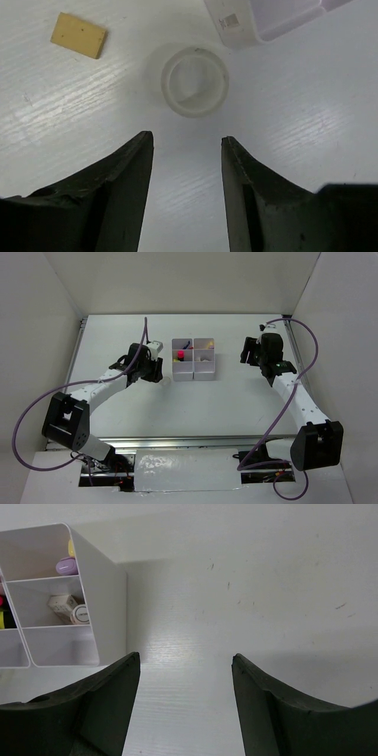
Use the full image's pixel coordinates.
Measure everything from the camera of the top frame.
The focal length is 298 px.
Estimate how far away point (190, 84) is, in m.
0.23
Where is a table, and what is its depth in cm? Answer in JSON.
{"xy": [318, 126], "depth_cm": 25.7}
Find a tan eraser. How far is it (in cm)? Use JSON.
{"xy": [78, 34], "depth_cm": 20.4}
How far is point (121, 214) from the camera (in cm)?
9.2
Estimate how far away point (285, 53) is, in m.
0.24
